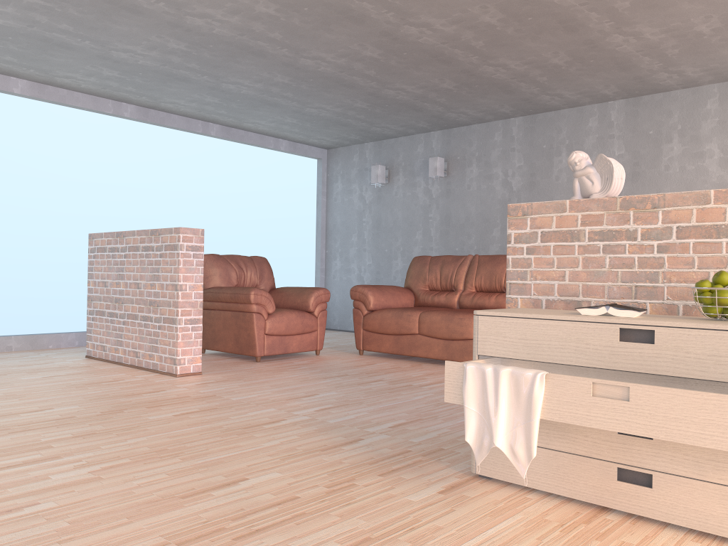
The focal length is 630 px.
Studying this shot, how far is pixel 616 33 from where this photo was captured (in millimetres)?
4415

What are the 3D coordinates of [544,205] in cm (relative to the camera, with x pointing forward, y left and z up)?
(262, -75, 28)

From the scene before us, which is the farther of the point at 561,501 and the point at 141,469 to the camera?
the point at 141,469

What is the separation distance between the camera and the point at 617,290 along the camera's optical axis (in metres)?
2.42

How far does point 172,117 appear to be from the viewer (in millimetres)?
6876

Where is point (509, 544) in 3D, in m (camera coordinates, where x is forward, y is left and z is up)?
(1.73, -0.40, -0.75)

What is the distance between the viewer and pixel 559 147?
6.43 meters

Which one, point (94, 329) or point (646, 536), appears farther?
point (94, 329)

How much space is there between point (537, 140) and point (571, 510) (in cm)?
519

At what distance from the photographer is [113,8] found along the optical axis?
416cm

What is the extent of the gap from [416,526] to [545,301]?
1156mm

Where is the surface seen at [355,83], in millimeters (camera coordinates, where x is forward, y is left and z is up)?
(5675, 80, 1705)

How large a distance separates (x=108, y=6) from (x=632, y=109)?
4592 millimetres

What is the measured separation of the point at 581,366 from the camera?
205cm

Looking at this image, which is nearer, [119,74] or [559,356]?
[559,356]

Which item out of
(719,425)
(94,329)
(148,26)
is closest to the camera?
(719,425)

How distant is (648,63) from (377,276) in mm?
4042

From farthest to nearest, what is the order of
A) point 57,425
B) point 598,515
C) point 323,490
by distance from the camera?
point 57,425 → point 323,490 → point 598,515

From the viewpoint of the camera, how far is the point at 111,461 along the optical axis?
242 cm

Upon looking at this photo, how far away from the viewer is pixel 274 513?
193 centimetres

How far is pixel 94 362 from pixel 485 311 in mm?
3896

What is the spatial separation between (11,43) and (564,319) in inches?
186

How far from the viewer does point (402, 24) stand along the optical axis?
4.34 m
